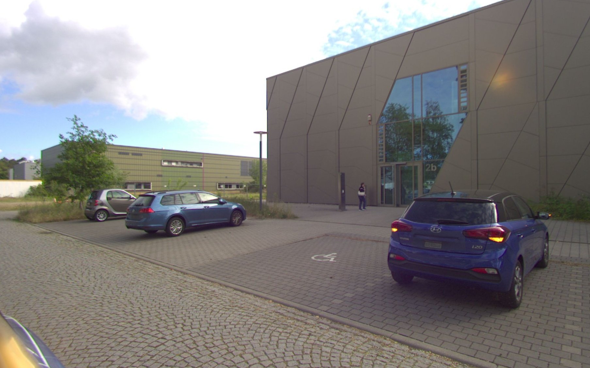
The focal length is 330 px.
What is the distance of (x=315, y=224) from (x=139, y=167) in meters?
68.4

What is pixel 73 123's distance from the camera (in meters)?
18.5

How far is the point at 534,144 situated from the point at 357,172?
30.1ft

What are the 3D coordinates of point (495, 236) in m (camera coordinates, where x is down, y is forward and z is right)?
(0.63, 4.06, 2.49)

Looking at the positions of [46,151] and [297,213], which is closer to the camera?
[297,213]

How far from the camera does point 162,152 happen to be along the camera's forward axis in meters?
75.5

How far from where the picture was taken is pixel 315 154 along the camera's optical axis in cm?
2313

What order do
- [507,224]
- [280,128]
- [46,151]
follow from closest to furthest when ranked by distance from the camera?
[507,224]
[280,128]
[46,151]

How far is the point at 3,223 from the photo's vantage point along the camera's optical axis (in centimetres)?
1612

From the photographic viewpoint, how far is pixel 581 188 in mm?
13750

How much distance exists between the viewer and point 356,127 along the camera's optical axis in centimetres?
2082

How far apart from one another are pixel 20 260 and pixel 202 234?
15.8 ft

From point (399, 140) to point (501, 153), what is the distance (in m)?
27.6

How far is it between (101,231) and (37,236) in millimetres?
1944

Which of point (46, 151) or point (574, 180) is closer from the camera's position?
point (574, 180)

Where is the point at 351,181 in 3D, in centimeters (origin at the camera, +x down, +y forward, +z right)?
(-19, 2107, 363)

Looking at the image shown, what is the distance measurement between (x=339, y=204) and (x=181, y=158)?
214ft

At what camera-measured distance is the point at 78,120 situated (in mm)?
18555

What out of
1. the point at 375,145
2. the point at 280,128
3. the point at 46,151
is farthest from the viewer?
the point at 46,151

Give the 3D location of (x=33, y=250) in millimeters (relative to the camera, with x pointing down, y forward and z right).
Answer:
(1667, 8409, -6755)

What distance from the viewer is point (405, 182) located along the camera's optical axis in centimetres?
1876

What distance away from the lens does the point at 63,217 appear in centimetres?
1669
